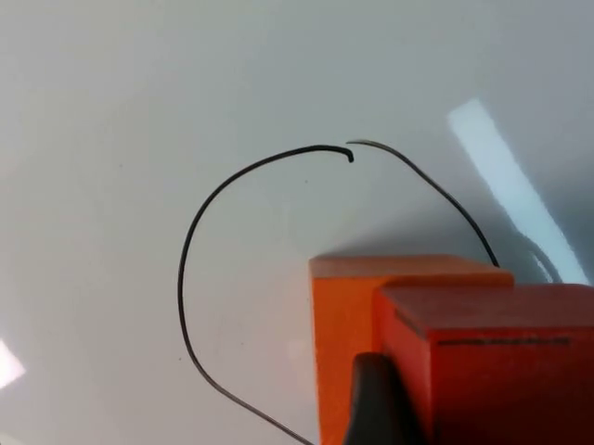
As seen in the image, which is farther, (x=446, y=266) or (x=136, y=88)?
(x=136, y=88)

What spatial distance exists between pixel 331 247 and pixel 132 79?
0.088 m

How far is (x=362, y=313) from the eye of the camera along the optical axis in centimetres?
14.1

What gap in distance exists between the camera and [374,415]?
0.281 feet

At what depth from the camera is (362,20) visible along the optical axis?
191 millimetres

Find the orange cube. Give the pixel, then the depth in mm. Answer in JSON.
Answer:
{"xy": [339, 352], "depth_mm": 143}

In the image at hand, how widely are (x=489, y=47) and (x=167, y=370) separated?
15.3cm

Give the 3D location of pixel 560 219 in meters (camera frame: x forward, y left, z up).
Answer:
(0.191, -0.087, 0.004)

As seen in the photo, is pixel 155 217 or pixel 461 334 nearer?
pixel 461 334

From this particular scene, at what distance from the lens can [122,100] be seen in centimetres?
19.2

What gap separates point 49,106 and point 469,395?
0.165 meters

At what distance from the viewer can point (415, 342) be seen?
0.321ft

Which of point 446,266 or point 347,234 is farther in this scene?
point 347,234

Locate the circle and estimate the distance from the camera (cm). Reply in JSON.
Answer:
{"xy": [181, 279], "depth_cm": 19.2}

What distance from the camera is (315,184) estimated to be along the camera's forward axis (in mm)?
191

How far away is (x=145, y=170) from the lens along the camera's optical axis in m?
0.192

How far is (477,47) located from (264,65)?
0.071 metres

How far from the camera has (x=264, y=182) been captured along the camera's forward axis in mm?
191

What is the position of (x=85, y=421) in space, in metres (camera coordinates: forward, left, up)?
(0.194, 0.072, -0.064)
